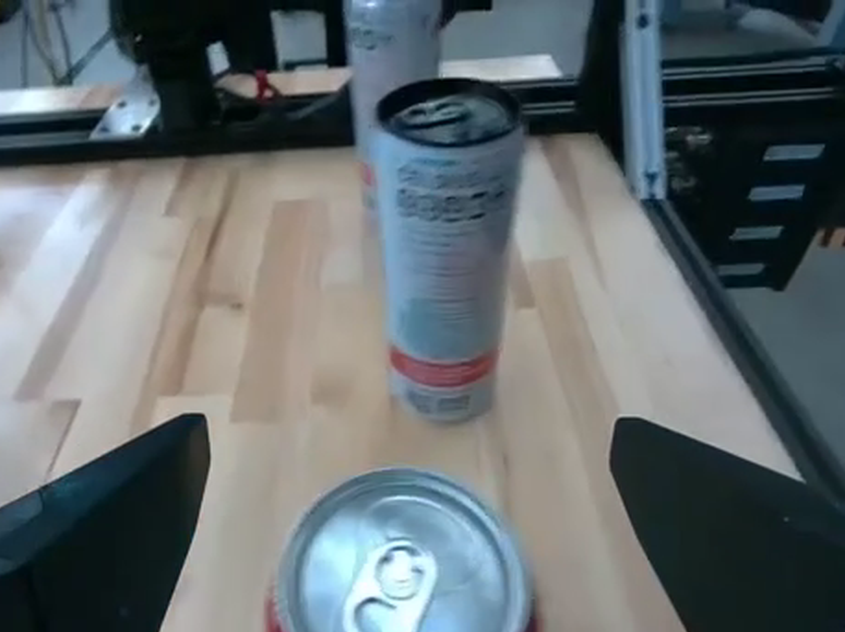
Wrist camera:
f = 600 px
The end effector points straight at the white can located at (449, 148) after shifting 2.0 centimeters right and 4.7 centimeters up.
To be level with the white can located at (449, 148), the gripper must still advance 11.3 centimeters.
